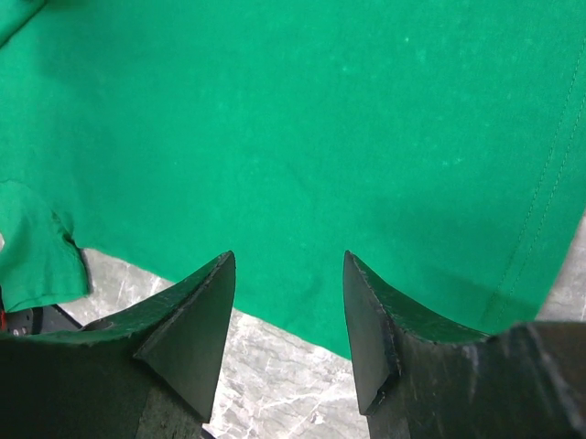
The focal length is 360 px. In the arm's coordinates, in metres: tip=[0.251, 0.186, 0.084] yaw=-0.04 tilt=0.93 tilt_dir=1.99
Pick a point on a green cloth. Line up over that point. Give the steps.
Green cloth: at (406, 133)
Going straight down, the gripper lands at: (356, 241)
Offset right in the picture ~ 0.028 m
Offset up in the picture ~ 0.060 m
Picture right, in the arm's axes = (cos(yaw), sin(yaw)) = (cos(-0.04), sin(-0.04)) = (0.999, -0.040)
Picture up, in the arm's axes = (-sin(yaw), cos(yaw)) = (0.040, 0.999)
Move = offset right * picture right + offset up * picture up = 0.028 * (0.999, -0.040) + 0.060 * (0.040, 0.999) = (0.030, 0.059) m
Target = tip + move = (0.251, 0.186) + (0.030, 0.059) = (0.281, 0.245) m
Distance to move = sqrt(0.030**2 + 0.059**2) = 0.066 m
Already lined up (within 0.02 m)? 0.066 >= 0.02, so no
